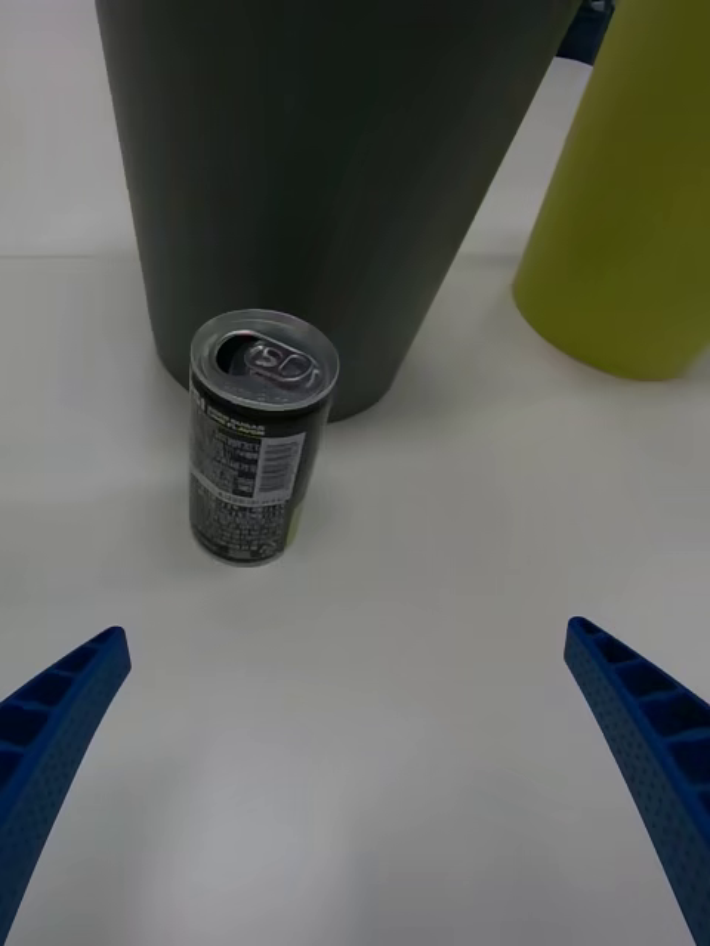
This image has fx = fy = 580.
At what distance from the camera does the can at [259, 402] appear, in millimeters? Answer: 193 millimetres
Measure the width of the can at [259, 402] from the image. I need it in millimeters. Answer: 49 millimetres
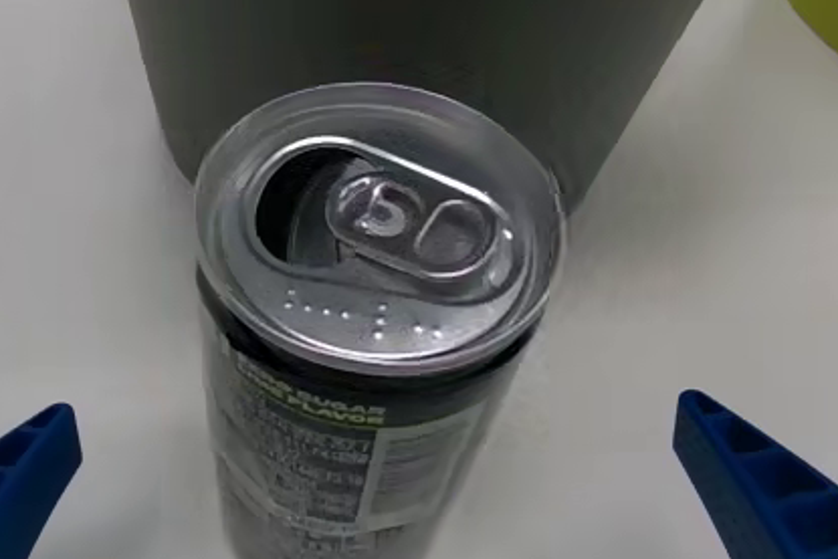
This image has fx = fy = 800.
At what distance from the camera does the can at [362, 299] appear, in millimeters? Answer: 105 millimetres
